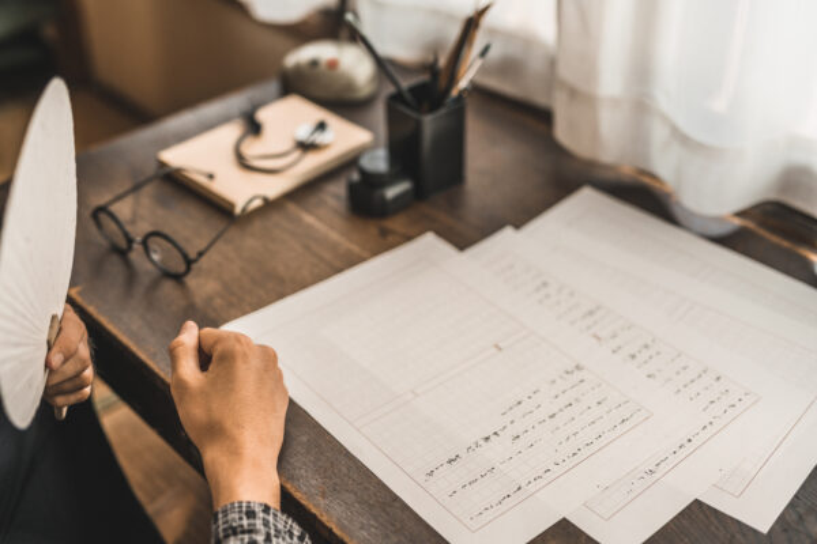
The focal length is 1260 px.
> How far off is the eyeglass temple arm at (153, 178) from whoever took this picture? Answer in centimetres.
About 123.6 centimetres
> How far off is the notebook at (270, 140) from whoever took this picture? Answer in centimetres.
About 128.0 centimetres
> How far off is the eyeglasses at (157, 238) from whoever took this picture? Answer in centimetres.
About 116.8 centimetres
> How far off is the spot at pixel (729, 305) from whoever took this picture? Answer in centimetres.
About 109.1 centimetres
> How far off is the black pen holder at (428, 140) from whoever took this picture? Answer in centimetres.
About 119.1 centimetres
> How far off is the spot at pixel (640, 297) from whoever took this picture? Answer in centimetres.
About 110.6 centimetres
